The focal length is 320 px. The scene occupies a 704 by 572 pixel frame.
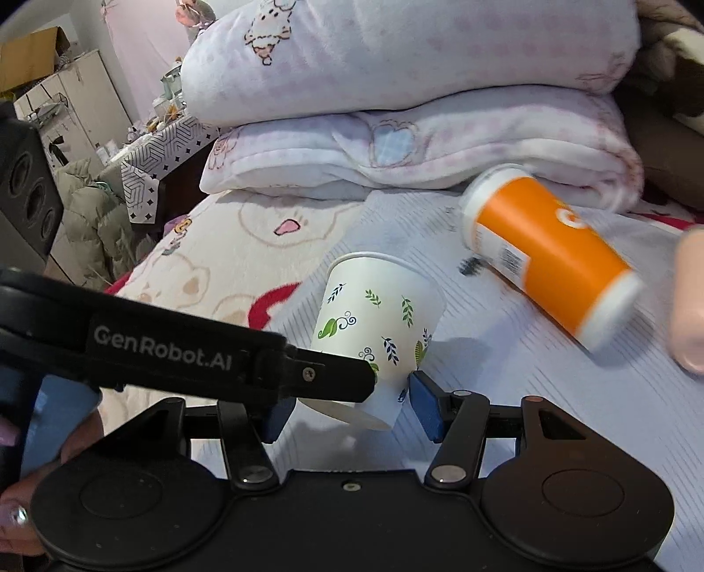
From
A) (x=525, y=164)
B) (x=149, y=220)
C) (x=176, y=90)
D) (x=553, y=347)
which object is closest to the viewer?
(x=553, y=347)

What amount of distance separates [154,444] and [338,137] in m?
0.387

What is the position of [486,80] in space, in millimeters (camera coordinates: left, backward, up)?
(-131, -240, 217)

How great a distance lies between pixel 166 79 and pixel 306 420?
144.2 cm

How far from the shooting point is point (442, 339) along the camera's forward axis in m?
0.221

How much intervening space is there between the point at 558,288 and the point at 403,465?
0.140m

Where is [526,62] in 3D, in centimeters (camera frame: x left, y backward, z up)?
(-15.8, -20.0, 21.7)

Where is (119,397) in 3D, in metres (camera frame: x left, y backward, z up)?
(0.251, -0.282, -0.101)

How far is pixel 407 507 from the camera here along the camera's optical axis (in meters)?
0.049

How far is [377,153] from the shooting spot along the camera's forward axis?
0.348m

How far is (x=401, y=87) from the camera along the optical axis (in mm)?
283

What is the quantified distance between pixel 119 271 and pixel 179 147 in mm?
580

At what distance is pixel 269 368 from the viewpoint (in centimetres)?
7.5

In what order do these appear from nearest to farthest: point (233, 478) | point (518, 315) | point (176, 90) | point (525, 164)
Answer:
point (233, 478), point (518, 315), point (525, 164), point (176, 90)

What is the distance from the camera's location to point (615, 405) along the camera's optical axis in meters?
0.146

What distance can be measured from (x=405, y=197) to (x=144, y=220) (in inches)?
35.15

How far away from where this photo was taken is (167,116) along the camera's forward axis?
110.1 centimetres

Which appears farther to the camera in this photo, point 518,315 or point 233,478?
point 518,315

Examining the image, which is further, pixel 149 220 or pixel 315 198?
pixel 149 220

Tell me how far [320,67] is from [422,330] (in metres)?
0.307

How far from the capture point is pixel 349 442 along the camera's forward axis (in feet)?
0.621

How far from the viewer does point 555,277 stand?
171 millimetres

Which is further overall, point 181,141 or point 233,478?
point 181,141
